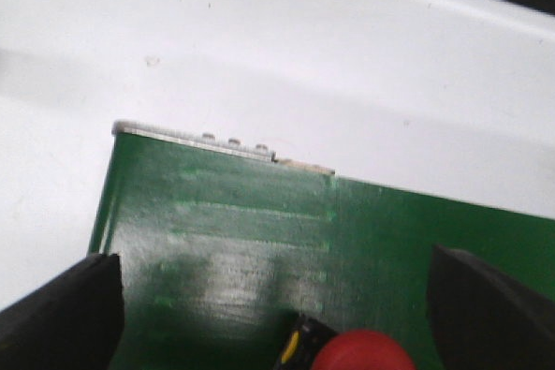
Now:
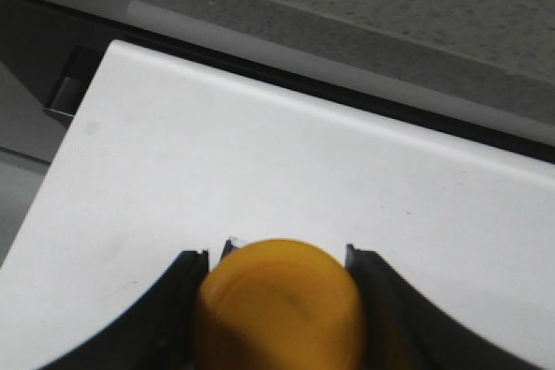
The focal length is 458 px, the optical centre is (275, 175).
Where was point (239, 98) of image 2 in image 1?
out of view
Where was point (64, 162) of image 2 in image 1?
out of view
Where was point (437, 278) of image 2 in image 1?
[234, 70]
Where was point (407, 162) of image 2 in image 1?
out of view
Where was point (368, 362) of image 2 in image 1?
on the gripper
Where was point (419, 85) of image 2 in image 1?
out of view
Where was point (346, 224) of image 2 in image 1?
[138, 20]
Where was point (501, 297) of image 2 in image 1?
[296, 84]
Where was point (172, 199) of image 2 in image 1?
out of view
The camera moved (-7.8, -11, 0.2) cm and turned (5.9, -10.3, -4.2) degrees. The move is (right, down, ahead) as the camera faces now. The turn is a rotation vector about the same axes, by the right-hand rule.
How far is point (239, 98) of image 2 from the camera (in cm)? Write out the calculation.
Match in image 1: out of view, so can't triangulate
Depth by eye ~ 35.4 cm
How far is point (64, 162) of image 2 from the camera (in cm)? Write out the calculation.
Match in image 1: out of view, so can't triangulate
Depth by eye ~ 33.3 cm
